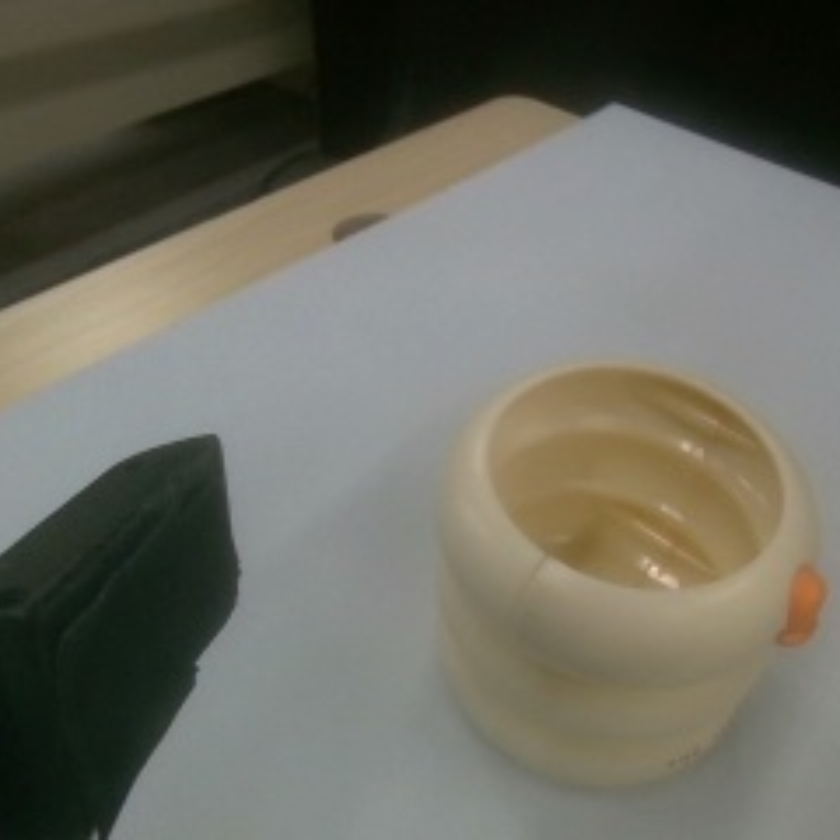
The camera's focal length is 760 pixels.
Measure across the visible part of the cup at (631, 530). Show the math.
Actual size ≈ 12.3 cm
Edge pixels: (631, 365), (631, 782)
Apparent size = 782 − 365 = 417 px
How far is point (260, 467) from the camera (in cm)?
32.0
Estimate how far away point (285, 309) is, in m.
0.396
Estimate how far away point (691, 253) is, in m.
0.456
